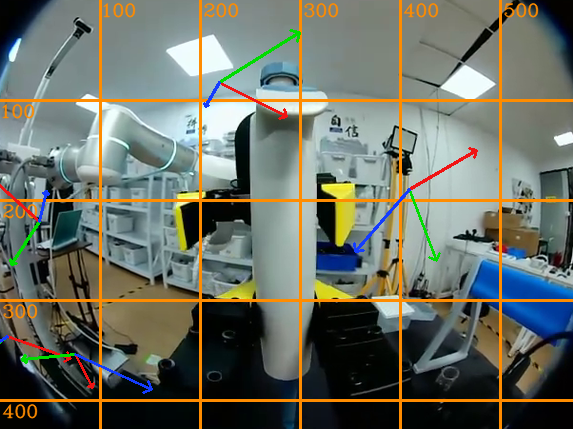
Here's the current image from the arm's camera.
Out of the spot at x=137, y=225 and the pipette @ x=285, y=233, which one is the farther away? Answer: spot at x=137, y=225
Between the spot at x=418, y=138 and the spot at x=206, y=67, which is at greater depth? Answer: spot at x=418, y=138
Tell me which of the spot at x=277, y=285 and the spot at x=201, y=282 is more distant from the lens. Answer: spot at x=201, y=282
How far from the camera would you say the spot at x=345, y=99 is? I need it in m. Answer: 2.22
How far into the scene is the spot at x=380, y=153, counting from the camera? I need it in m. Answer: 2.20
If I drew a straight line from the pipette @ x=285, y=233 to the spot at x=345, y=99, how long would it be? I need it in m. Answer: 2.72
